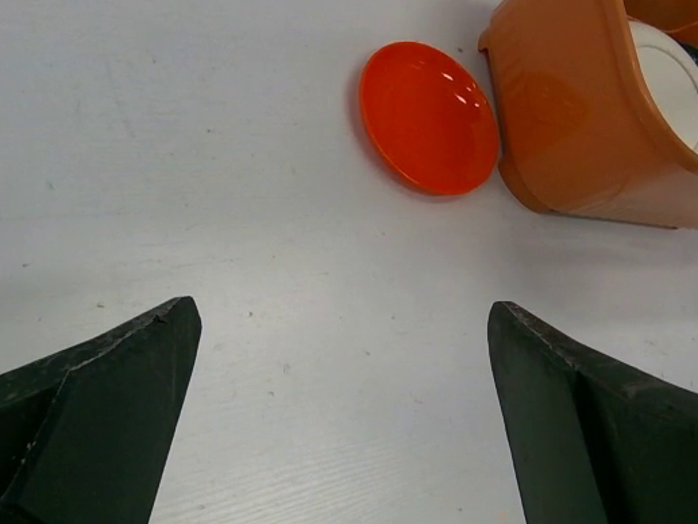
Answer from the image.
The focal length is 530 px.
Input: Find the distance between the surface at (223, 134) and the camera. Measure in inches. Digits only.
Output: 15.4
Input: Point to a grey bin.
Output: Not found
Input: Find an orange plastic bin. Give the pixel, then the depth in inches.
Output: (573, 112), 16.8 inches
Input: Point to the small orange-red dish.
Output: (427, 116)
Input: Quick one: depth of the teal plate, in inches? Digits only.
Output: No teal plate in view
